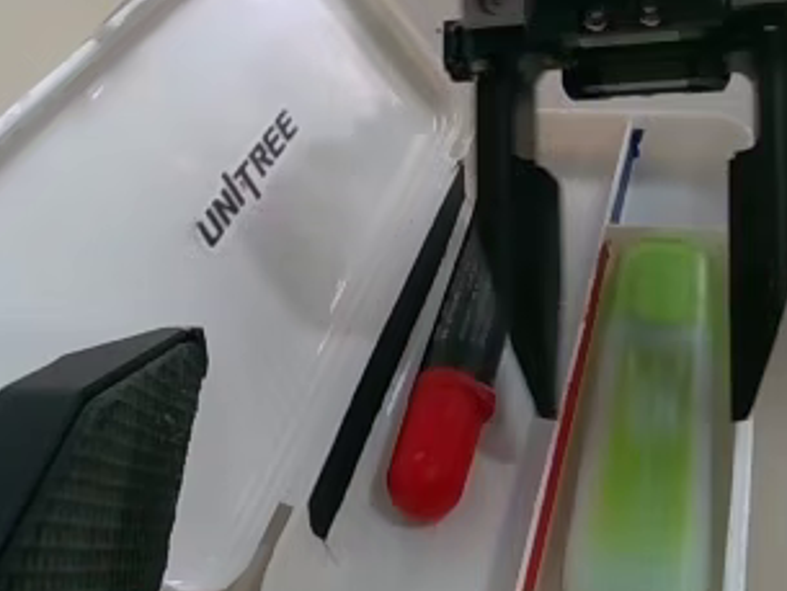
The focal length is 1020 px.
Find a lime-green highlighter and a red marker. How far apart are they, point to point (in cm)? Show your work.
Lime-green highlighter: pixel (638, 543), depth ~ 20.1 cm
Red marker: pixel (455, 401), depth ~ 22.3 cm
Offset in the image plane ~ 4.5 cm
Depth offset = 22.3 - 20.1 = 2.2 cm
Total distance = sqrt(offset in the image plane**2 + depth offset**2) = sqrt(4.5**2 + 2.2**2) = 5.0 cm
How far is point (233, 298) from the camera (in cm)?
24.0
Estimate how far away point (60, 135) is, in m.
0.219
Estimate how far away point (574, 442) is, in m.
0.223
